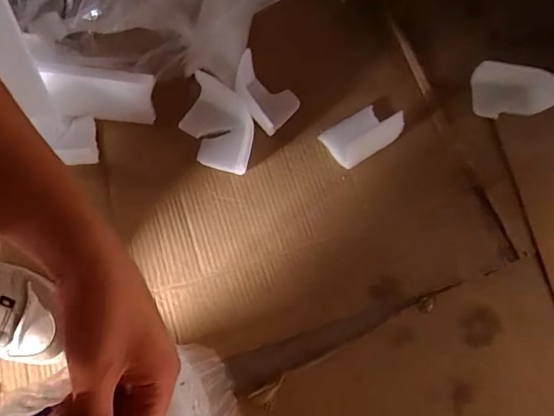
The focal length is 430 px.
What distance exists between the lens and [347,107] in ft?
2.130

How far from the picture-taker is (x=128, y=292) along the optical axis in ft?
0.886

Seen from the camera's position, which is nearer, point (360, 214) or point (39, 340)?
point (39, 340)

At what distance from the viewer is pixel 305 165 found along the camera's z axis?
636 millimetres

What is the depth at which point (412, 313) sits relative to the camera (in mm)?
594

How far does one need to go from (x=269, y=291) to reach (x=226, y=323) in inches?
2.89

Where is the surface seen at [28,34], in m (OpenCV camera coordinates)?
(-0.347, -0.242, 0.600)

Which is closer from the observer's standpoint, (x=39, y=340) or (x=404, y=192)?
(x=39, y=340)

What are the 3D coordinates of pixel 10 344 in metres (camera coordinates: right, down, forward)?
(-0.321, 0.165, 0.518)

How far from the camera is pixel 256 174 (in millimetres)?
628

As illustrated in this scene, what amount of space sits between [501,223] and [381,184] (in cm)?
18.0

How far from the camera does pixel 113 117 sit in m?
0.624

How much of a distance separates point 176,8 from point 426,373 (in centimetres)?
60.9

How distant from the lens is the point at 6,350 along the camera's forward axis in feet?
1.700

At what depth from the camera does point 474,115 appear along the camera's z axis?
62.5 centimetres

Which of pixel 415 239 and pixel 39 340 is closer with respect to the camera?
pixel 39 340

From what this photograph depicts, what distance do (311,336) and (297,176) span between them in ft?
0.749

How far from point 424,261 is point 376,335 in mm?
125

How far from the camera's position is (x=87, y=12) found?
2.030ft

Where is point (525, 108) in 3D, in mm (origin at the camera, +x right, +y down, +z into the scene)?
(366, -146, 632)

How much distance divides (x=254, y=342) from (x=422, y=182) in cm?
33.5
